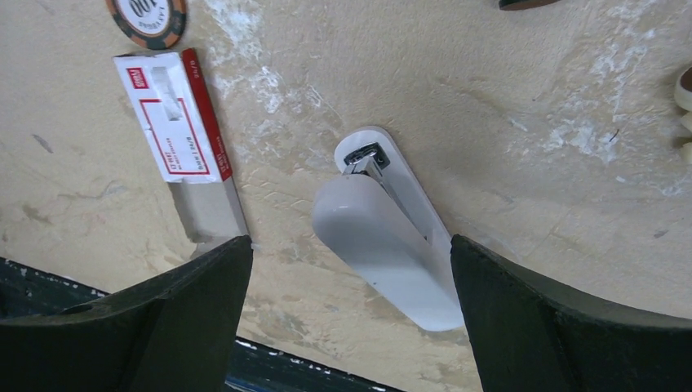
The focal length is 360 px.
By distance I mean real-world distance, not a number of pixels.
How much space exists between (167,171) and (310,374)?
198 mm

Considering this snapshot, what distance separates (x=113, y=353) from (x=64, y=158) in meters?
0.227

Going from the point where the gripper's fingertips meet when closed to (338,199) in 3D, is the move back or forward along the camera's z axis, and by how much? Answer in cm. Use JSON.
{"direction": "back", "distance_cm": 2.3}

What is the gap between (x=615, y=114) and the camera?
142mm

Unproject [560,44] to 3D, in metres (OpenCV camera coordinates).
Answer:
(0.079, -0.060, 0.134)

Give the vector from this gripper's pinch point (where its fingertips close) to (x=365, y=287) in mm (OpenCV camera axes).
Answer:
(11, 30, 81)

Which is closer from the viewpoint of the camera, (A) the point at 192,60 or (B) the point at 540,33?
(B) the point at 540,33

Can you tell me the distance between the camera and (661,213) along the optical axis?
16.0 centimetres

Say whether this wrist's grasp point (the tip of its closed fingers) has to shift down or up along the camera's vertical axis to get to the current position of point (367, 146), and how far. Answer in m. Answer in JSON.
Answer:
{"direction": "up", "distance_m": 0.052}

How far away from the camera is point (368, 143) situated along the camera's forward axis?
16.6 centimetres

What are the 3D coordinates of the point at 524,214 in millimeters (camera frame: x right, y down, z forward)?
(85, 7, 175)

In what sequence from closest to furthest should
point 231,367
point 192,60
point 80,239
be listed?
point 192,60 → point 80,239 → point 231,367

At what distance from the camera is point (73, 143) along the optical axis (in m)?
0.221

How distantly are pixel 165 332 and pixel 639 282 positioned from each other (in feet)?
0.710

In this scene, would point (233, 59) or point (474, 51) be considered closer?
point (474, 51)

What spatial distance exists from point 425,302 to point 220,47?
0.151m

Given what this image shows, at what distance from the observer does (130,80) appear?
0.173 m

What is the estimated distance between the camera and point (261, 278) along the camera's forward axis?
248 mm

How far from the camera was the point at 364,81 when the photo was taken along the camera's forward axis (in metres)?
0.159

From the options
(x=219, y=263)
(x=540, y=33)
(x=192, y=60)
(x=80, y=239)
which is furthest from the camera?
(x=80, y=239)

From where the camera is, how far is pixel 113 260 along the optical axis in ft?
0.912

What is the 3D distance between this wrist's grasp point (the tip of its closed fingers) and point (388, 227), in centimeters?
3.0

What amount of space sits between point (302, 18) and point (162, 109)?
0.085 m

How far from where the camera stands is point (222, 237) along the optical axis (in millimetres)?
229

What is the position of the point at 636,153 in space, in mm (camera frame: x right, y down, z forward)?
(120, -20, 148)

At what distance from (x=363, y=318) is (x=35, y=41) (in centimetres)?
25.0
